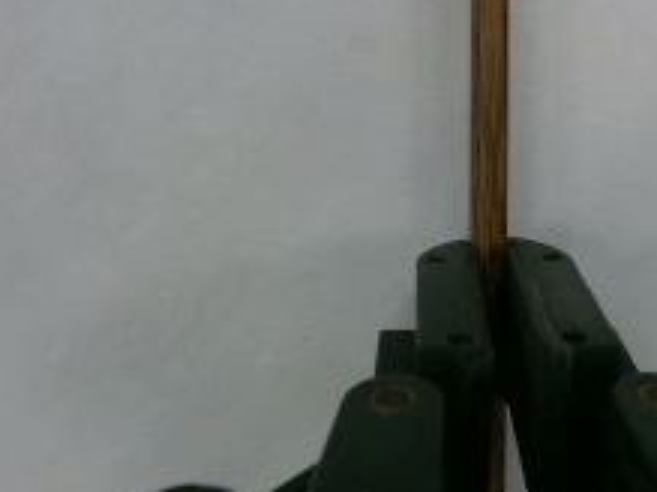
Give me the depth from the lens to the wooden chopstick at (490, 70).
Roughly 4in.
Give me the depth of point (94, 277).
Roughly 5in.
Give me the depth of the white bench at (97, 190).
Roughly 5in.
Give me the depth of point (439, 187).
Roughly 4in.
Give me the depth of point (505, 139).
Roughly 4in.
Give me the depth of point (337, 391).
Roughly 5in.
